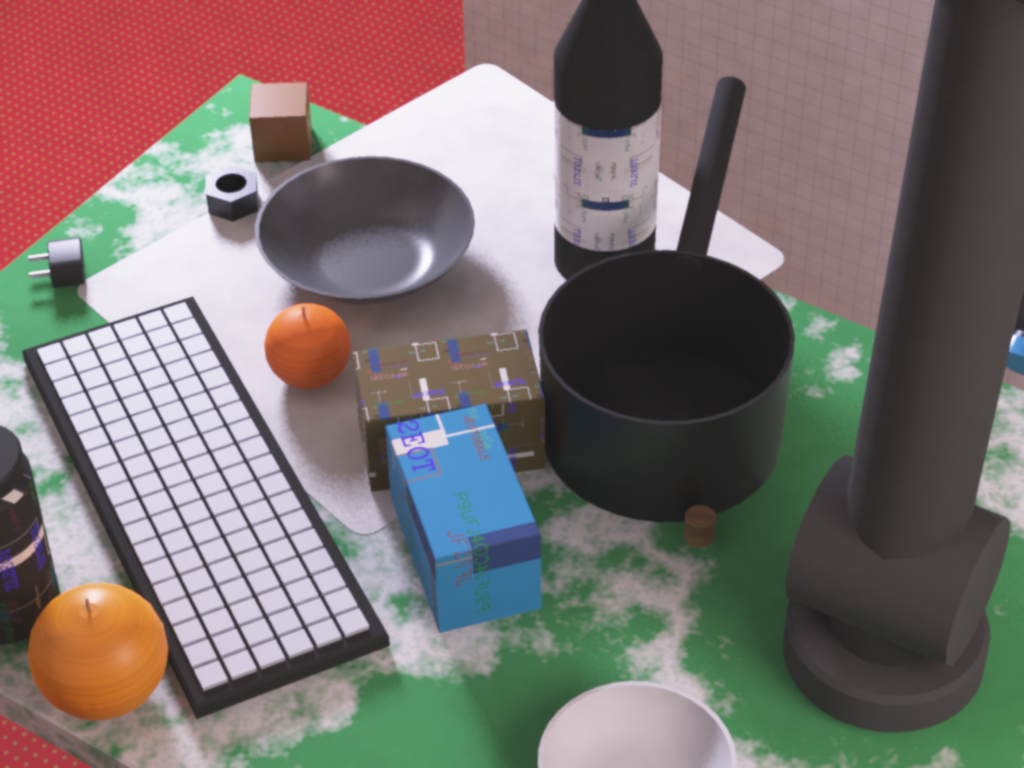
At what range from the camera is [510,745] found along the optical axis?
4.560 feet

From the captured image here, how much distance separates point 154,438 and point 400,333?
0.204 meters

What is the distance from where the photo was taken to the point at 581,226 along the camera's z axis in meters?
1.646

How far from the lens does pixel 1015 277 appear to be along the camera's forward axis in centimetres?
120.8

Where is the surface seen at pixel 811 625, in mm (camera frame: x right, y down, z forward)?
(185, 149, 1409)

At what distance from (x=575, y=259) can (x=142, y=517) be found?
0.379 metres

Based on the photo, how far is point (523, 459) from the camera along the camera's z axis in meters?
1.545

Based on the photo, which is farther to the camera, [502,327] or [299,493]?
[502,327]

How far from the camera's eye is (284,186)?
1.720m

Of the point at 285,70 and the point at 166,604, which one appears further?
the point at 285,70

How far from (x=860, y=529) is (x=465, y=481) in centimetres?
26.2

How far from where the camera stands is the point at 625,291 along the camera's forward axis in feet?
5.215

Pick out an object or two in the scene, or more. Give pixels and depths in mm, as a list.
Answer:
- block (280, 122): 1771 mm
- plug (63, 263): 1682 mm

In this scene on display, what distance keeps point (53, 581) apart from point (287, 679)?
0.543ft

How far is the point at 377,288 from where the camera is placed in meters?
1.684

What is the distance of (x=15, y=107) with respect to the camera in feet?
9.778

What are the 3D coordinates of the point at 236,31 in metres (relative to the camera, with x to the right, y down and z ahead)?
(-0.374, -0.478, 3.095)

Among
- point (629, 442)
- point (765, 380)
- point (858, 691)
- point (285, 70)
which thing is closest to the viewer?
point (858, 691)
